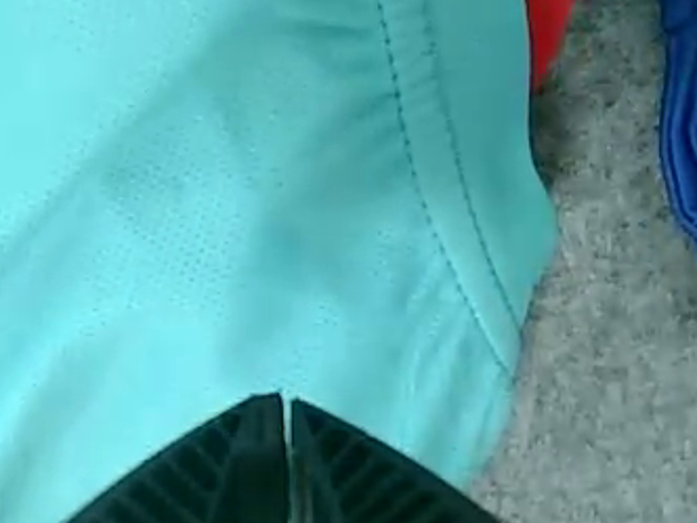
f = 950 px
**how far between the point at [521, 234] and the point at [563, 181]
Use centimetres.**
3.9cm

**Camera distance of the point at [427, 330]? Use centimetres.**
17.2cm

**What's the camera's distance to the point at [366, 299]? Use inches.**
6.5in

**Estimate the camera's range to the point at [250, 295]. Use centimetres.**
15.8cm

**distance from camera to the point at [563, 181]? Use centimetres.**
21.0cm

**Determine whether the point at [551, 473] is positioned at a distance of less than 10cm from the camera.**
No

